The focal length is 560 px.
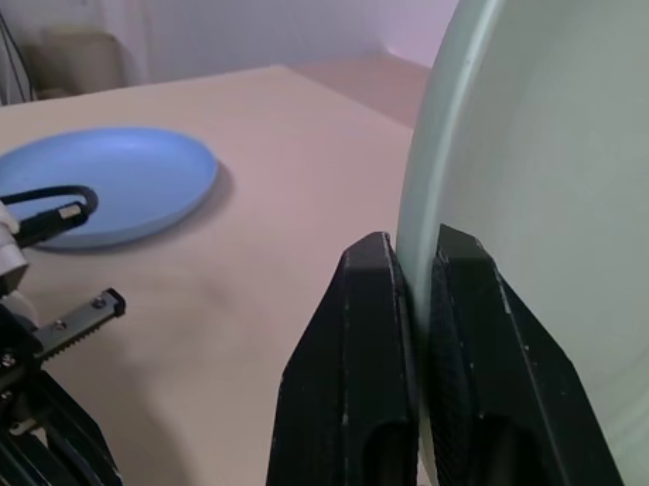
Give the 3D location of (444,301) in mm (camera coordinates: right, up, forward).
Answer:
(16, -8, 72)

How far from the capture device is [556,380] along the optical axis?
0.064 metres

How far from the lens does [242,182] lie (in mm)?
506

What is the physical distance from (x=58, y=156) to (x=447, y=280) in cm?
52.7

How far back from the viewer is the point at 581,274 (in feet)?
0.449

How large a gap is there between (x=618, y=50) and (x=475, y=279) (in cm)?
8.1

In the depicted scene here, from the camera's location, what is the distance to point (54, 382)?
0.781 ft

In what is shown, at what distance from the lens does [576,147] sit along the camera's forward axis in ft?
0.393

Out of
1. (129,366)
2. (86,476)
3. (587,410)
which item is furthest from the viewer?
(129,366)

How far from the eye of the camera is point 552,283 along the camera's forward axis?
0.130 m

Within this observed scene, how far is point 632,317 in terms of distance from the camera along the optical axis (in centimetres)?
15.6

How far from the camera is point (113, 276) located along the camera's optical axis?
390mm

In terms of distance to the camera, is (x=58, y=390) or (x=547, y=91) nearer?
(x=547, y=91)

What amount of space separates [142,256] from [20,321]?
175 millimetres

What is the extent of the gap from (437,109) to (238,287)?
32.1 cm

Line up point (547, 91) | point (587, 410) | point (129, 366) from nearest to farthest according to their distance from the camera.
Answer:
1. point (587, 410)
2. point (547, 91)
3. point (129, 366)

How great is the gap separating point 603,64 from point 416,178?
2.75 inches

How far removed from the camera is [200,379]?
317mm

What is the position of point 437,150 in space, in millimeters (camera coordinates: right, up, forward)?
(15, 12, 73)

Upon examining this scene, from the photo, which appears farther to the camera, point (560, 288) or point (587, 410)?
point (560, 288)

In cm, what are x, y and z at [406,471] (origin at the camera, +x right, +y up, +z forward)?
(0.9, -2.5, 6.2)

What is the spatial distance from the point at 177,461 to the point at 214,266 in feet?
0.505

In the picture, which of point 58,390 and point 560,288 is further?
point 58,390
